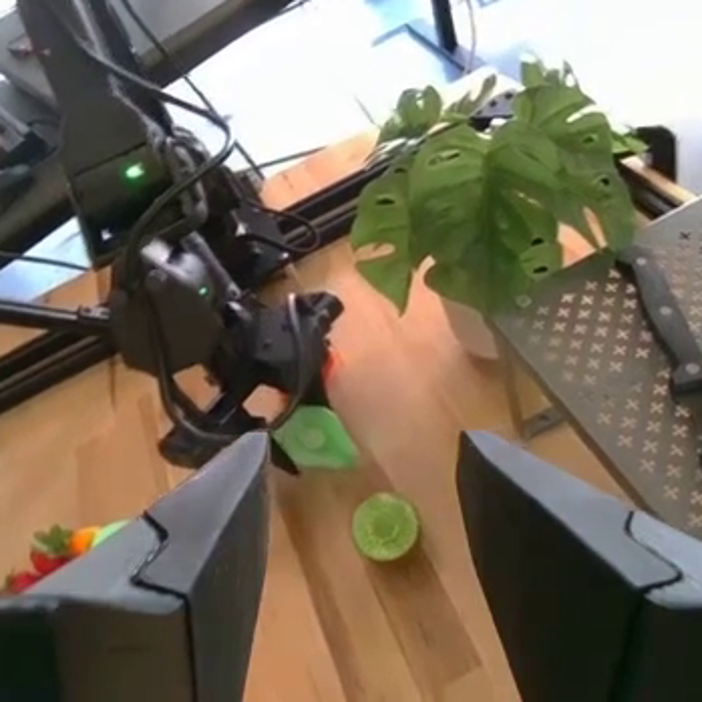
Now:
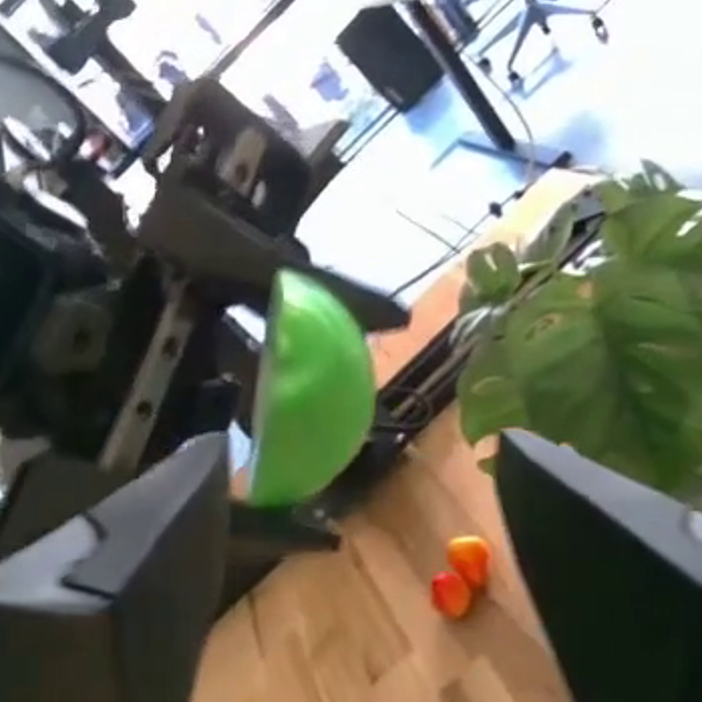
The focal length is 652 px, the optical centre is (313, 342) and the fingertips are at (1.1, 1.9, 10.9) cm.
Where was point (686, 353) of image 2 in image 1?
[542, 205]
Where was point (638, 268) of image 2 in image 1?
[531, 132]
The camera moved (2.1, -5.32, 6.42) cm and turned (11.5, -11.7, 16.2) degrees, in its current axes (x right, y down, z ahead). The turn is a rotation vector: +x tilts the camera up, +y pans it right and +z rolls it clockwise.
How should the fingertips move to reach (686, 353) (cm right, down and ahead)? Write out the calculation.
In image 1: (542, 205)
Lens distortion: small
Without the rotation = (542, 205) rotated by (-11.5, 11.7, -16.2) degrees = (660, 249)
Shift in y = 249 - 353 = -104 px
Pixels from centre = 249 - 342 = -93 px
Depth = (focal length · move down - pixels from centre · move ahead) / shift = (652 · (-5.32) - (-93) · 6.42) / (-104) = (-3468.64 - (-597.06)) / (-104) = -2871.58 / (-104) = 27.6 cm
Right of the camera ≈ 16.0 cm
Down from the camera ≈ 0.5 cm
From the fingertips = (right, down, depth) - fingertips = (16.0, 0.5, 27.6) - (1.1, 1.9, 10.9) = (14.9, -1.4, 16.7) cm
Between the fingers? no
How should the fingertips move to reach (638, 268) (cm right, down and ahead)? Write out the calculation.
In image 1: (531, 132)
Lens distortion: small
Without the rotation = (531, 132) rotated by (-11.5, 11.7, -16.2) degrees = (620, 185)
Shift in y = 185 - 268 = -83 px
Pixels from centre = 185 - 342 = -157 px
Depth = (focal length · move down - pixels from centre · move ahead) / shift = (652 · (-5.32) - (-157) · 6.42) / (-83) = (-3468.64 - (-1007.94)) / (-83) = -2460.7 / (-83) = 29.6 cm
Right of the camera ≈ 14.9 cm
Down from the camera ≈ -3.4 cm
From the fingertips = (right, down, depth) - fingertips = (14.9, -3.4, 29.6) - (1.1, 1.9, 10.9) = (13.8, -5.3, 18.7) cm
Between the fingers? no
